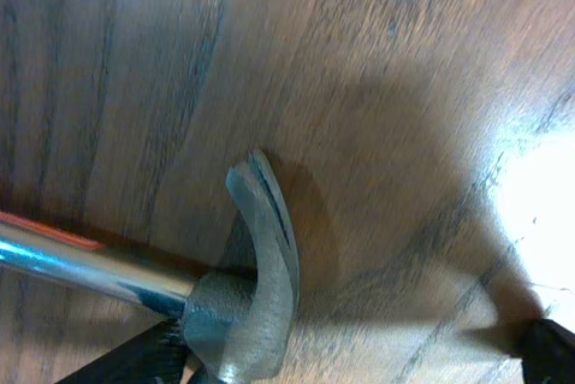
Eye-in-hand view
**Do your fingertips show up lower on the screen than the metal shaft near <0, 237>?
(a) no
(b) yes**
b

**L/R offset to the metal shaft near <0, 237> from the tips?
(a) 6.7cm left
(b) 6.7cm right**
a

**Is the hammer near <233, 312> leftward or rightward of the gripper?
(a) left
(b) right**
a

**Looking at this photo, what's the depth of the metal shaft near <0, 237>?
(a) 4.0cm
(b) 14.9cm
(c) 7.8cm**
c

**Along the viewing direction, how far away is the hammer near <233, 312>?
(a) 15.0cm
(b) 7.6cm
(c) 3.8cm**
b

